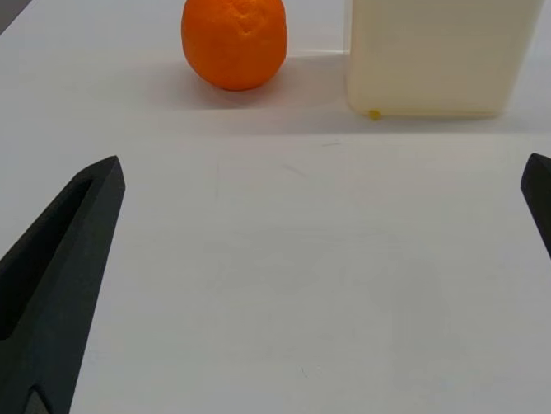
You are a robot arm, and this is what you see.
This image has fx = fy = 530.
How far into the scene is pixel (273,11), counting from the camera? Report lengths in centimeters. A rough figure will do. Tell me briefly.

Maybe 35 cm.

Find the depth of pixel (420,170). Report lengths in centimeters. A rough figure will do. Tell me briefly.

Around 31 cm.

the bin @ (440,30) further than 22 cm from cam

Yes.

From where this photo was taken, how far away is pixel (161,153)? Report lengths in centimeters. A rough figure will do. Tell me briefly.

33 cm from the camera.

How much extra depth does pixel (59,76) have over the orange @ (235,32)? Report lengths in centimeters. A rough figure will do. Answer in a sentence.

Pixel (59,76) sits 7 cm further back.

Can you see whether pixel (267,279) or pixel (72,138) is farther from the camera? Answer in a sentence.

That's pixel (72,138).

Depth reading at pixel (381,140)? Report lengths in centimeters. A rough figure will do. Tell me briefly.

34 cm or so.

